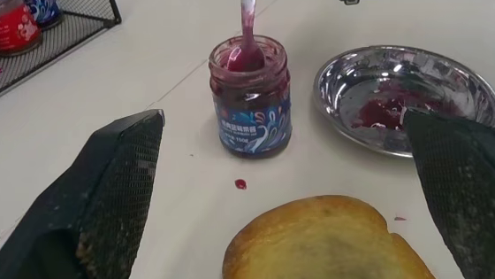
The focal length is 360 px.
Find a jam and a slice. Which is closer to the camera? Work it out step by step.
Jam: at (252, 100), depth ≈ 22.9 cm
Slice: at (324, 247), depth ≈ 19.2 cm
Depths: 19.2 < 22.9
Closer: slice
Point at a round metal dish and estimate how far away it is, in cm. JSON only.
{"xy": [366, 87], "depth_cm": 31.4}
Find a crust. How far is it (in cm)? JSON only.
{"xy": [305, 215], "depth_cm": 20.8}
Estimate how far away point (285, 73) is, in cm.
23.6
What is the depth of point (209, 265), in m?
0.21
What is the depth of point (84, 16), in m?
0.49
